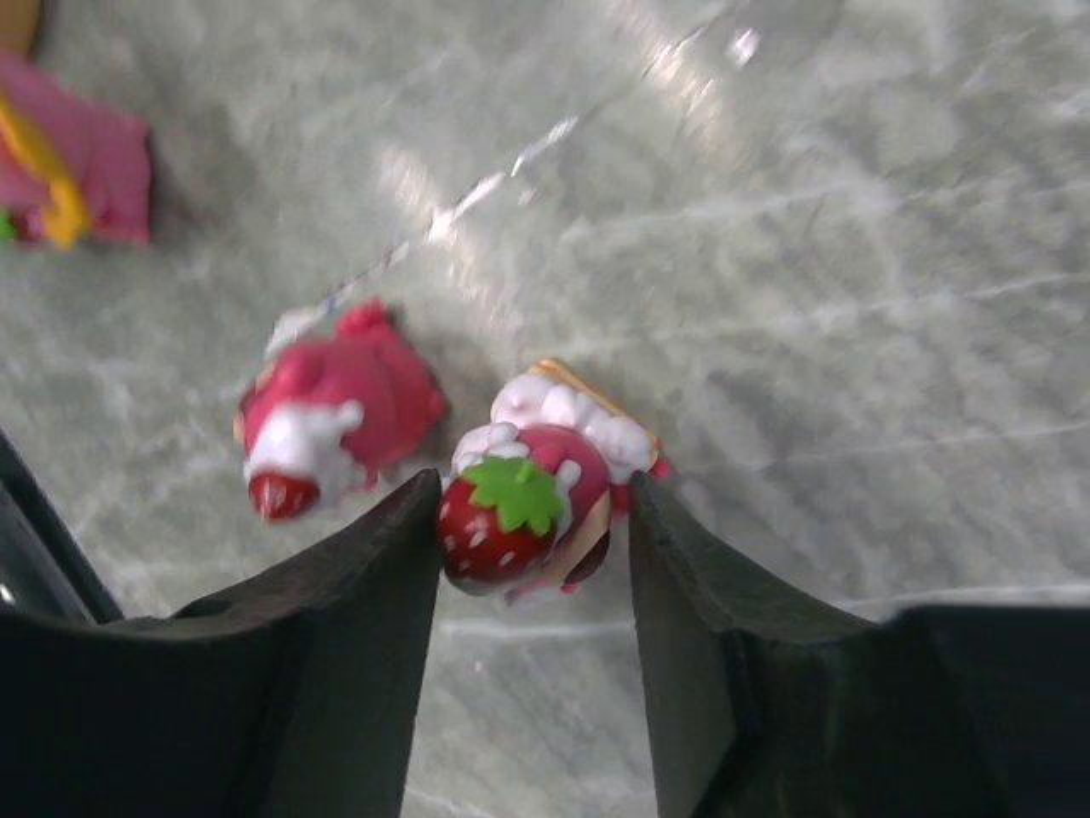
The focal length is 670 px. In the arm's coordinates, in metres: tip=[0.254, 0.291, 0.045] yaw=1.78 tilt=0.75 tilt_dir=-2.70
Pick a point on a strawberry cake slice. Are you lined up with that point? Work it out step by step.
Strawberry cake slice: pixel (549, 447)
Where the gripper would land, going straight down: (533, 488)
Error right in the picture ≈ 0.007 m
Error up in the picture ≈ 0.012 m
Picture right, in the arm's axes = (cos(yaw), sin(yaw)) = (cos(1.78), sin(1.78)) = (-0.208, 0.978)
Picture up, in the arm's axes = (-sin(yaw), cos(yaw)) = (-0.978, -0.208)
Move = error right * picture right + error up * picture up = 0.007 * (-0.208, 0.978) + 0.012 * (-0.978, -0.208) = (-0.013, 0.004) m
New position = tip + move = (0.254, 0.291) + (-0.013, 0.004) = (0.241, 0.295) m
Distance to move = sqrt((-0.013)^2 + 0.004^2) = 0.014 m
Lined up (within 0.02 m)? 0.014 < 0.02, so yes
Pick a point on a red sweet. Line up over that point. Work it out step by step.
Red sweet: pixel (332, 428)
Where the gripper would land, going straight down: (533, 488)
Error right in the picture ≈ -0.036 m
Error up in the picture ≈ 0.016 m
Picture right, in the arm's axes = (cos(yaw), sin(yaw)) = (cos(1.78), sin(1.78)) = (-0.208, 0.978)
Picture up, in the arm's axes = (-sin(yaw), cos(yaw)) = (-0.978, -0.208)
Move = error right * picture right + error up * picture up = -0.036 * (-0.208, 0.978) + 0.016 * (-0.978, -0.208) = (-0.008, -0.039) m
New position = tip + move = (0.254, 0.291) + (-0.008, -0.039) = (0.246, 0.252) m
Distance to move = sqrt((-0.008)^2 + (-0.039)^2) = 0.040 m
Lined up already (within 0.02 m)? 0.040 >= 0.02, so no
